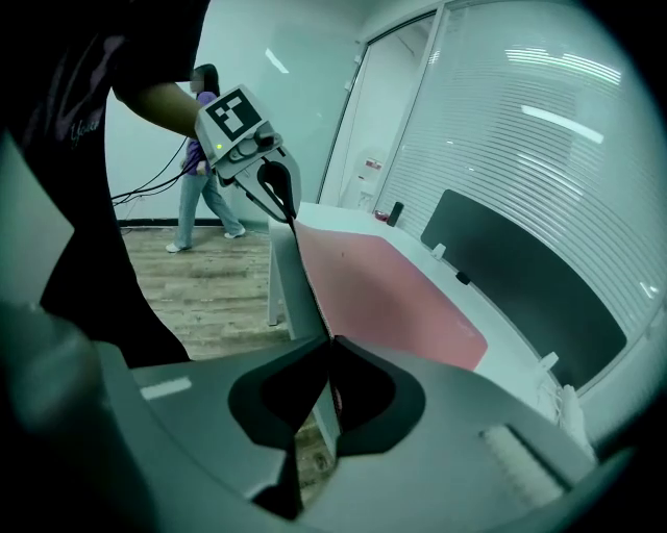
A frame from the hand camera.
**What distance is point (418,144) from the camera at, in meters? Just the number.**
0.603

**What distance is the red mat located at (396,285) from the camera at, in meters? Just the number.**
0.311

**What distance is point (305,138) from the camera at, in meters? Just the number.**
1.295

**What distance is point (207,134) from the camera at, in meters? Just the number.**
0.120

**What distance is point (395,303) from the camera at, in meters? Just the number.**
0.252

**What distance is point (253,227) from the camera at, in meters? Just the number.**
1.799

